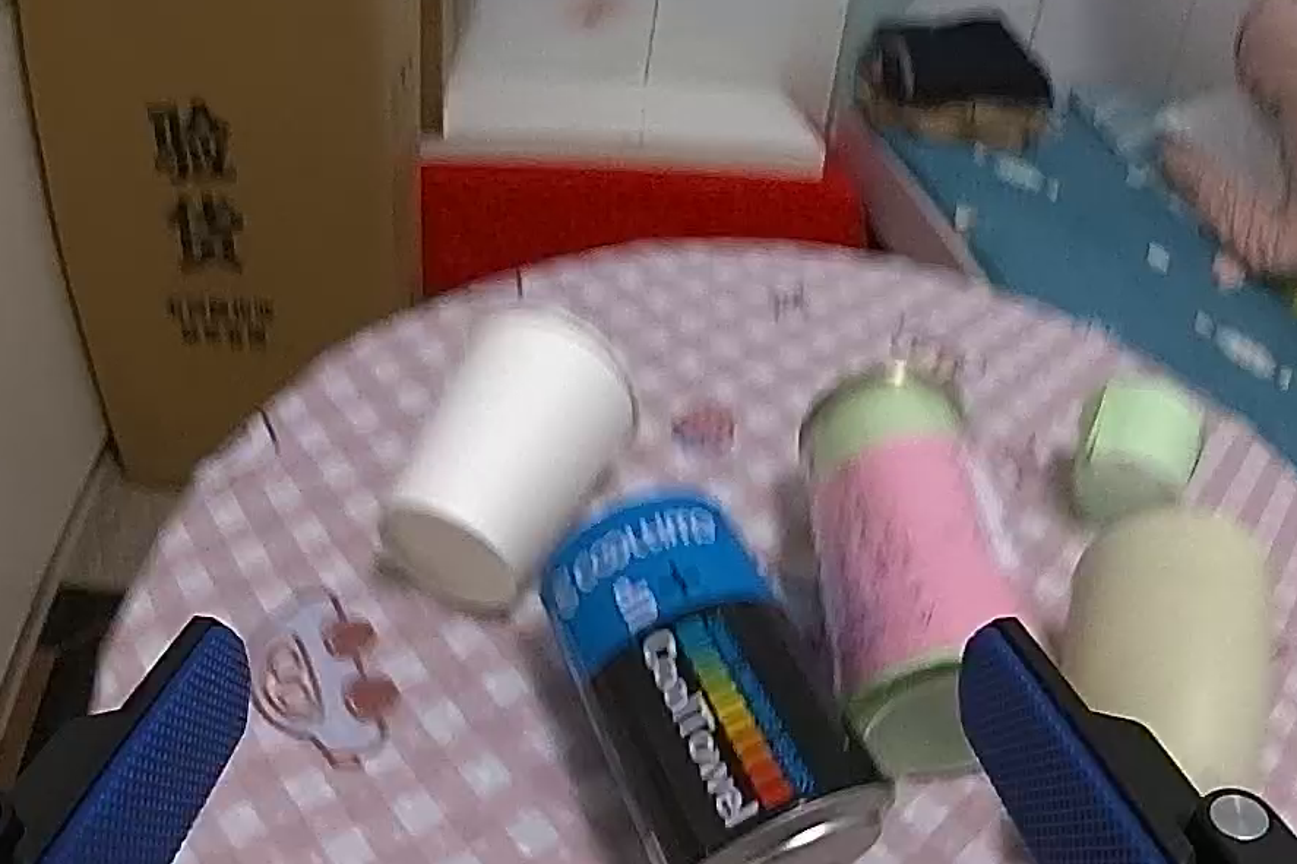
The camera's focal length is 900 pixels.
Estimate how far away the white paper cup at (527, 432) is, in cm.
31.2
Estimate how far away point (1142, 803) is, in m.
0.067
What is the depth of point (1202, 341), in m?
1.026
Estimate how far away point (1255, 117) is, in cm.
125.0
